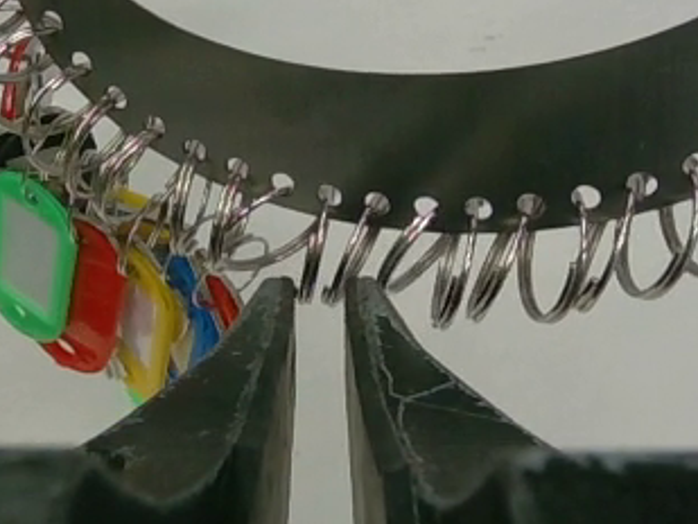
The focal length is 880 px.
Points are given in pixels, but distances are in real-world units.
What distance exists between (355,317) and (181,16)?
1.326ft

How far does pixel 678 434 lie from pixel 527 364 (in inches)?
2.86

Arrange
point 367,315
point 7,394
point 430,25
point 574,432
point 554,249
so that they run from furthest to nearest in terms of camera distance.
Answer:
point 430,25
point 554,249
point 574,432
point 7,394
point 367,315

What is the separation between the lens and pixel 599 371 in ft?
1.349

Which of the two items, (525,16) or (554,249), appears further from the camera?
(525,16)

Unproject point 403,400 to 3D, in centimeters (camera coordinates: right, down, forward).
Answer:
(0.6, 1.4, 9.3)

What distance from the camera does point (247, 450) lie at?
0.080m

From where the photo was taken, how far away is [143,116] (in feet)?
0.489

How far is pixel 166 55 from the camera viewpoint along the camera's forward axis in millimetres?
148

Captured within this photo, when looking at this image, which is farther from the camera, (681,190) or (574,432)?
(574,432)

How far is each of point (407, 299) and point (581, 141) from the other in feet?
0.921

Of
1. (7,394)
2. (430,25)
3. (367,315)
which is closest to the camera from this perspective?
(367,315)

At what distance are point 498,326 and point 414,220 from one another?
283mm

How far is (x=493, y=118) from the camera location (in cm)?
13.7

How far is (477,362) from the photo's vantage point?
40.1 cm

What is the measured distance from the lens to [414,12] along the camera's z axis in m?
0.529

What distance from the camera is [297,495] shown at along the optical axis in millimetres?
352

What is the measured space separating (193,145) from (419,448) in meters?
0.082

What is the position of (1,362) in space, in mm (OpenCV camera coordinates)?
(-141, 40, 357)

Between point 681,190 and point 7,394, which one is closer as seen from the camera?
point 681,190

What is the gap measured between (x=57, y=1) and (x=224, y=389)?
0.090 meters

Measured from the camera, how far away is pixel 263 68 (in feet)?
0.475

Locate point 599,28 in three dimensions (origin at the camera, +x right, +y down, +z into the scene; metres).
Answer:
(0.160, -0.150, 0.555)
